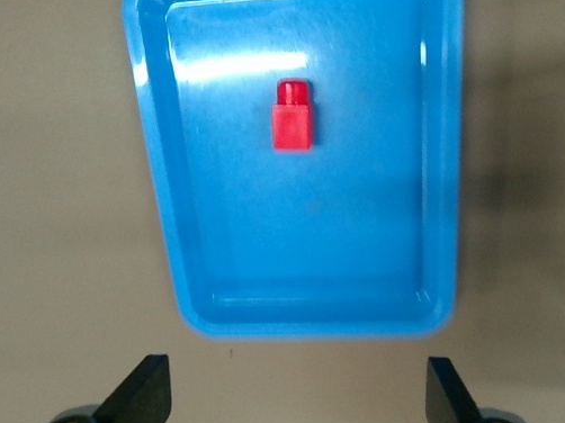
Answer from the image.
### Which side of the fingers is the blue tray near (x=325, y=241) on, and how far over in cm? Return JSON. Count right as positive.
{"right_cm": 1.0}

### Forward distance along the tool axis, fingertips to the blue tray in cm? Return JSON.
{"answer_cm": 25.8}

